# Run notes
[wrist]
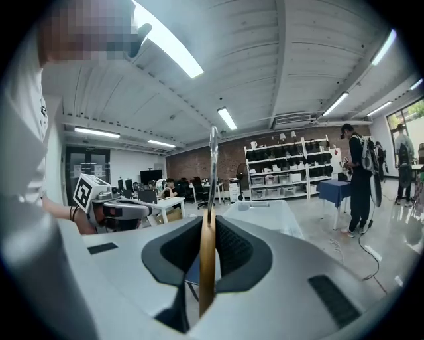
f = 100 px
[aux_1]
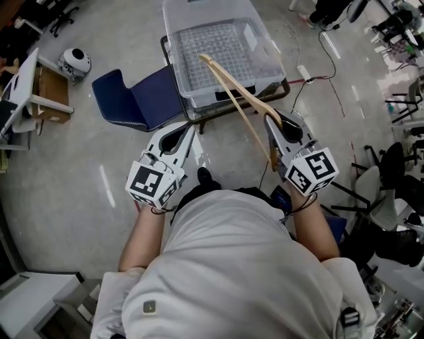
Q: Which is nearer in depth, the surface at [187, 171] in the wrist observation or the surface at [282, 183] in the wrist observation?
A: the surface at [282, 183] in the wrist observation
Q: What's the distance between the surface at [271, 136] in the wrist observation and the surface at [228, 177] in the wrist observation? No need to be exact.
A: ~2.5 m
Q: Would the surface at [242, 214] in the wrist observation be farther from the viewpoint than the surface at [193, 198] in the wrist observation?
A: no
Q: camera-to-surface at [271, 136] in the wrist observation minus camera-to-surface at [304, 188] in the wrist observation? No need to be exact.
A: ~0.8 m
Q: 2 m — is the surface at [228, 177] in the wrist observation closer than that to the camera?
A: no
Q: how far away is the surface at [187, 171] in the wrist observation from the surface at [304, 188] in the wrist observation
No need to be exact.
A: ~5.3 m
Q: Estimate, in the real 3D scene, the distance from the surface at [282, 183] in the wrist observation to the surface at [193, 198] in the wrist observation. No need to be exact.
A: ~3.9 m
